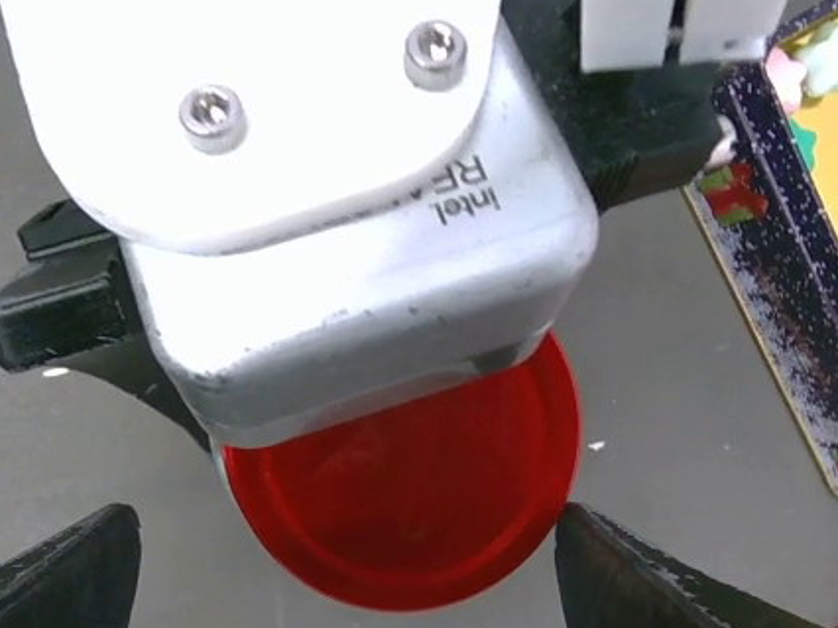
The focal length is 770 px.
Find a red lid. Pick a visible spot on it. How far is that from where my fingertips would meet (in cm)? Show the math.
Where the fingertips would meet: pixel (346, 526), depth ≈ 14.9 cm
Red lid: pixel (402, 508), depth ≈ 13.7 cm
Forward = object depth − fingertip depth = 13.7 − 14.9 = -1.2 cm
Right of the fingertips ≈ 1.0 cm
Down from the fingertips ≈ -0.5 cm
Straight-line distance = √(forward² + right² + down²) = √((-1.2)² + 1.0² + (-0.5)²) = 1.6 cm
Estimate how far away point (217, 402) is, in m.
0.070
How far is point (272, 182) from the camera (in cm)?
6.1
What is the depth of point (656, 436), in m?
0.280
